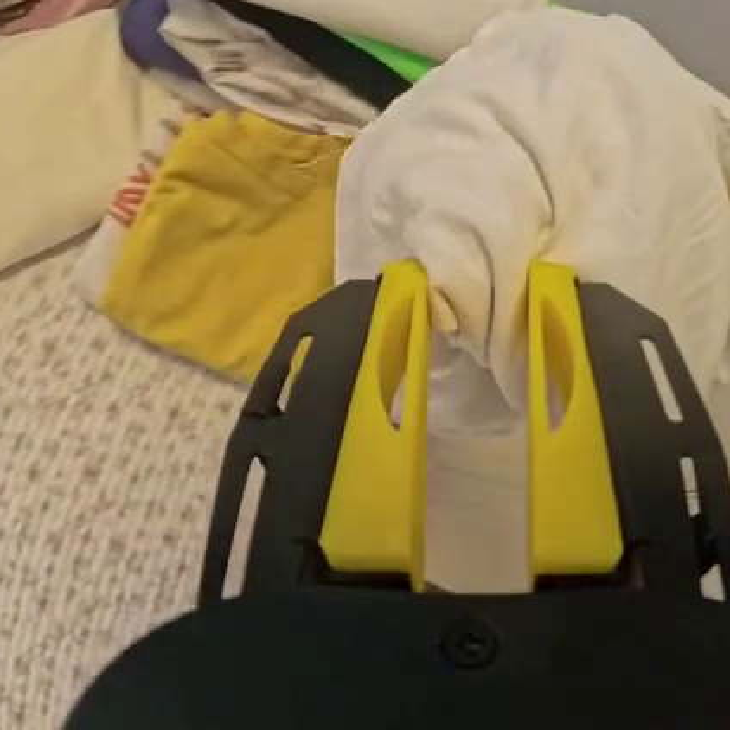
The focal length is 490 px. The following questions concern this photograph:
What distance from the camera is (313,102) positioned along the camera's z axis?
33.2cm

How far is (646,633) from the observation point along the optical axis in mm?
48

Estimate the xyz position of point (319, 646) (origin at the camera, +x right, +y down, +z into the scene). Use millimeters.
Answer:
(-7, 34, 56)

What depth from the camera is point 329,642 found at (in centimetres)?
5.6

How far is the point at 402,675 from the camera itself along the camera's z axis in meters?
0.052

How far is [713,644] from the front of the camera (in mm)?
45

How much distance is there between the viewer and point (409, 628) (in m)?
0.055

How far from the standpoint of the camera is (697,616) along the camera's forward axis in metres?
0.048

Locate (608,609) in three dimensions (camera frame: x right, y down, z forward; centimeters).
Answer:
(2.7, 3.1, 5.1)

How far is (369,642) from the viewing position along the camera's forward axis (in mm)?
55

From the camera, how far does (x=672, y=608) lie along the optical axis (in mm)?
49
